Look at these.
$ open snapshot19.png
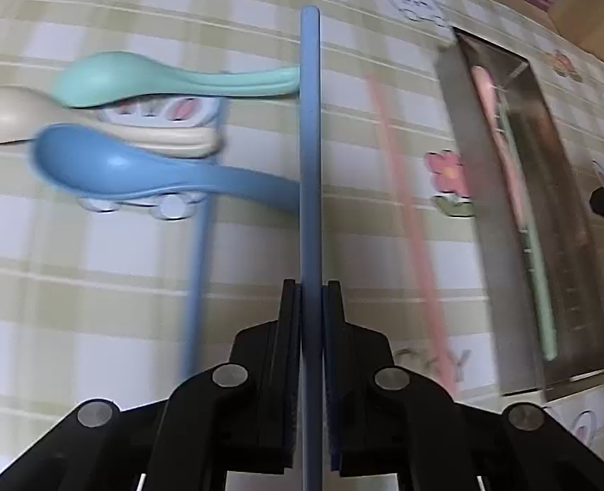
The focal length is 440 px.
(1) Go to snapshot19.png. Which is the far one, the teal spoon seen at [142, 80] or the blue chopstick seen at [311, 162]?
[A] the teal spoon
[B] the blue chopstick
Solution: [A]
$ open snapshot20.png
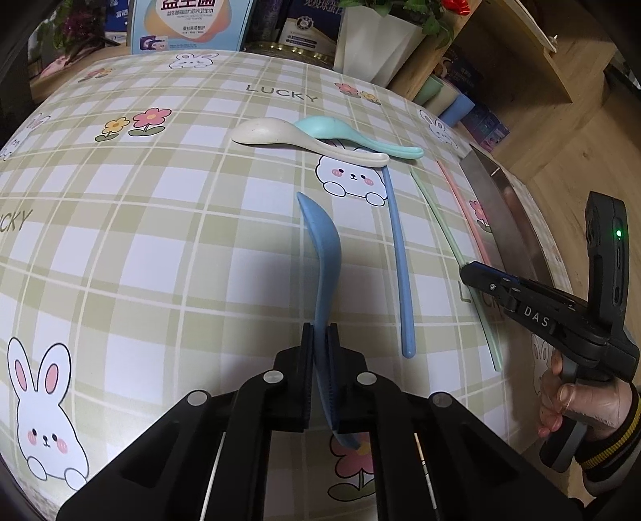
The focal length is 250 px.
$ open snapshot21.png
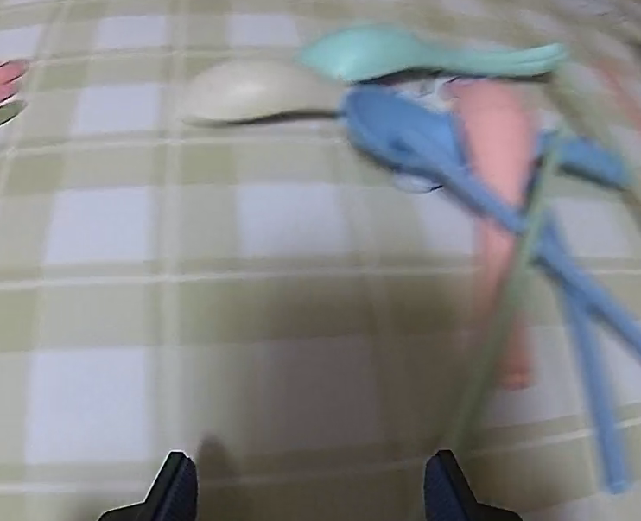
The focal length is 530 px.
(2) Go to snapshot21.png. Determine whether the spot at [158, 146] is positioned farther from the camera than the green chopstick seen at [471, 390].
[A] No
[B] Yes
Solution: [B]
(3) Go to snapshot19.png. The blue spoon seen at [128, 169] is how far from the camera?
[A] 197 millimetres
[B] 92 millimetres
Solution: [A]
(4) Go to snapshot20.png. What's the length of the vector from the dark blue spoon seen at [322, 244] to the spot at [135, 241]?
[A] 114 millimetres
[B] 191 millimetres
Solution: [A]
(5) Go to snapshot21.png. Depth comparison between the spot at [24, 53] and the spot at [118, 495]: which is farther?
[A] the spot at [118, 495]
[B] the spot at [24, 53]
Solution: [B]
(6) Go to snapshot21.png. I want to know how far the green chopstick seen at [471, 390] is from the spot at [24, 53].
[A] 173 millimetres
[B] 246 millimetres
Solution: [B]
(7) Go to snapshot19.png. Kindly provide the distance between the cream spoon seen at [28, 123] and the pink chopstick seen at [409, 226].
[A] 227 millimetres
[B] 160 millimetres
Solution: [A]
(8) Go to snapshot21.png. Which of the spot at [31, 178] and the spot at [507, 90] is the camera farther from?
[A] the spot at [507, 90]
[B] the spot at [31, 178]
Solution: [A]
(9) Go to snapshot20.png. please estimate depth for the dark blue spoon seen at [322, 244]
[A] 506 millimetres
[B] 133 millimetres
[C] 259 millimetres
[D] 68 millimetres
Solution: [B]
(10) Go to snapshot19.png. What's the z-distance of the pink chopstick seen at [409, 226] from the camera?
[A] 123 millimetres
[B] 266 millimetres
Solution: [B]
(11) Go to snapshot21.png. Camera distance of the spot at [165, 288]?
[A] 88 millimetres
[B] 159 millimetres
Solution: [B]
